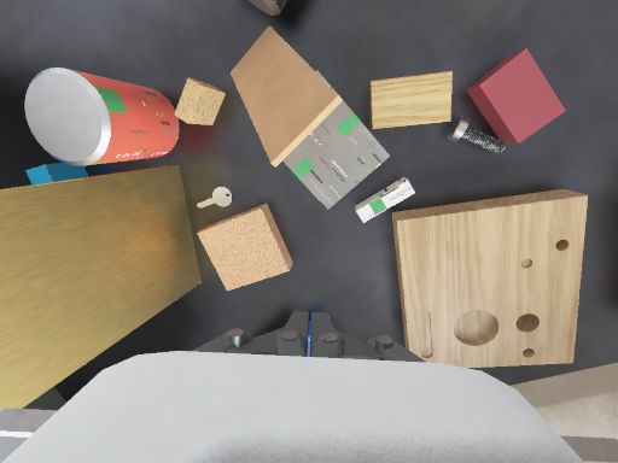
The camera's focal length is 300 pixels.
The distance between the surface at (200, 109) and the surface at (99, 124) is 8.8 centimetres.
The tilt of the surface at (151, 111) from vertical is 0°.
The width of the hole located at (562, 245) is 1.2 centimetres.
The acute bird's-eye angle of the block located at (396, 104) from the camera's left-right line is 5°.
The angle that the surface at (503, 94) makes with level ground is 0°.
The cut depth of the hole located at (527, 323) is 1.7 centimetres.
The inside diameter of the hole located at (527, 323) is 2.3 centimetres.
